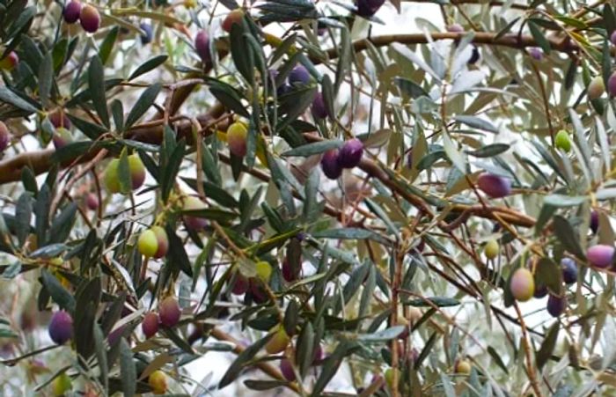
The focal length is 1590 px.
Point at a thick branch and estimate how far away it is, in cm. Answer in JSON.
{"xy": [458, 35], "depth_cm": 122.0}
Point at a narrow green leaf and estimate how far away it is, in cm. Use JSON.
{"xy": [98, 89], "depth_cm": 99.2}
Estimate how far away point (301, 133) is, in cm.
107.3
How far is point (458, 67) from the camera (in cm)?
97.1
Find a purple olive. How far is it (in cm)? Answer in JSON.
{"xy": [494, 185], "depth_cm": 94.9}
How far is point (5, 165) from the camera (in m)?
1.293
